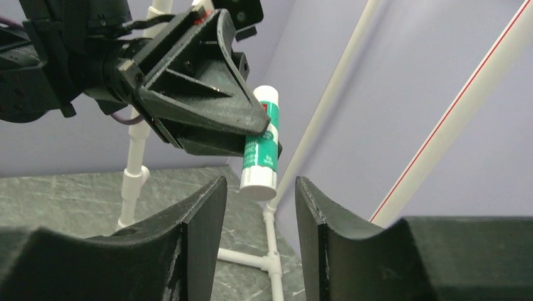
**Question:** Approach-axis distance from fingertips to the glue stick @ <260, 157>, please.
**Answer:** 1.0 centimeters

